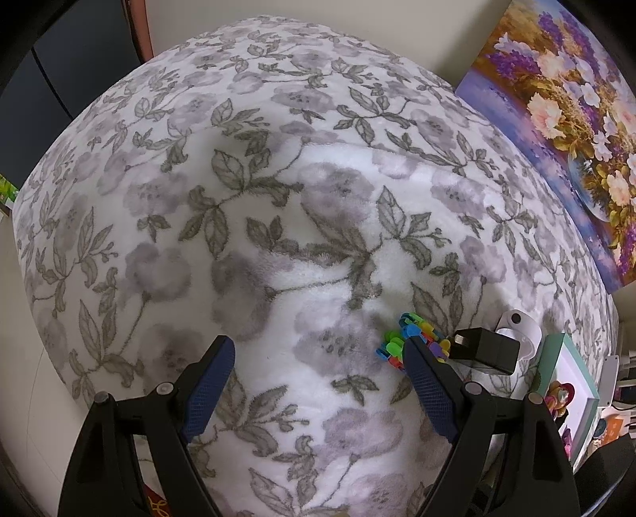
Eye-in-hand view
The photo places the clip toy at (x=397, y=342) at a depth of 153 millimeters.
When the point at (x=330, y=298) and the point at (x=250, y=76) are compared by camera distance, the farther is the point at (x=250, y=76).
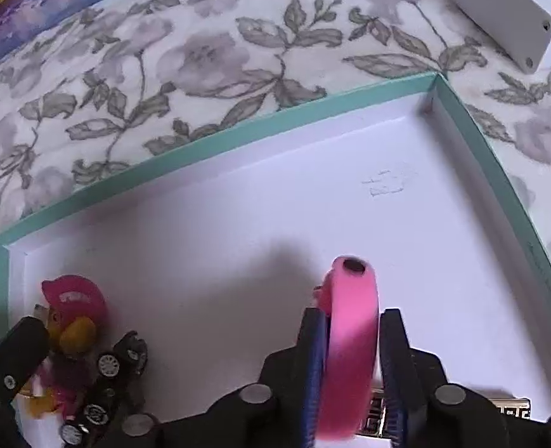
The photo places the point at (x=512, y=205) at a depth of 153 millimeters.
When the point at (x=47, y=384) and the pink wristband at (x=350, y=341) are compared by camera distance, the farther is the point at (x=47, y=384).
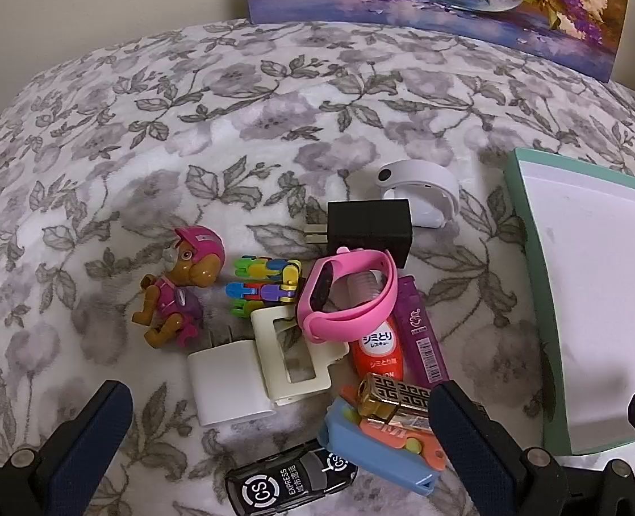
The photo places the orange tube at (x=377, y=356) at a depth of 184 millimeters.
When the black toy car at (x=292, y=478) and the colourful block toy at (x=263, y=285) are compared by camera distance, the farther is the colourful block toy.
